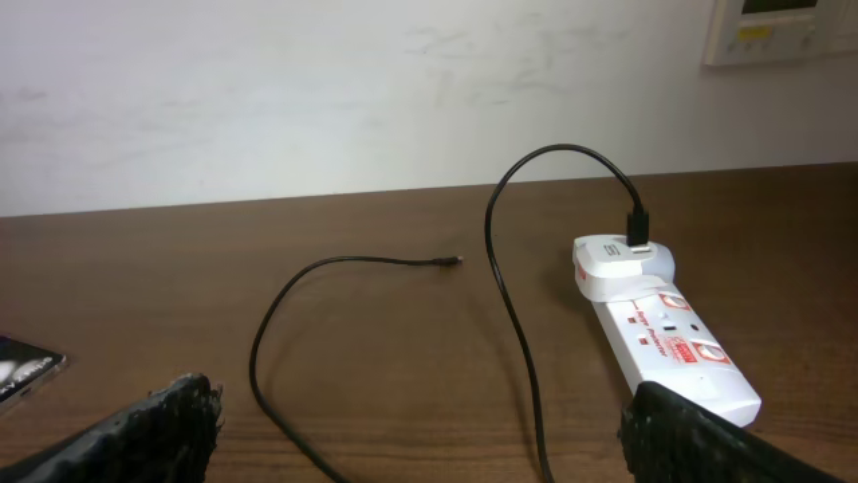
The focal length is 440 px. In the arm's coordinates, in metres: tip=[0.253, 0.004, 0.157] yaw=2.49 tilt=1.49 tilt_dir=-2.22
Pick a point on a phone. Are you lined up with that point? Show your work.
Phone: pixel (31, 362)
Going straight down, the gripper lands: below the picture
Error right in the picture: about -0.347 m
Error up in the picture: about 0.197 m
Picture right, in the arm's axes = (cos(yaw), sin(yaw)) = (cos(2.49), sin(2.49)) = (-0.795, 0.606)
Picture up, in the arm's axes = (-sin(yaw), cos(yaw)) = (-0.606, -0.795)
Move = error right * picture right + error up * picture up = -0.347 * (-0.795, 0.606) + 0.197 * (-0.606, -0.795) = (0.156, -0.367) m
Goal = tip + move = (0.253, 0.004) + (0.156, -0.367) = (0.409, -0.363) m
Length of the move = sqrt(0.156^2 + (-0.367)^2) = 0.399 m
Lined up (within 0.02 m)? 0.399 >= 0.02, so no
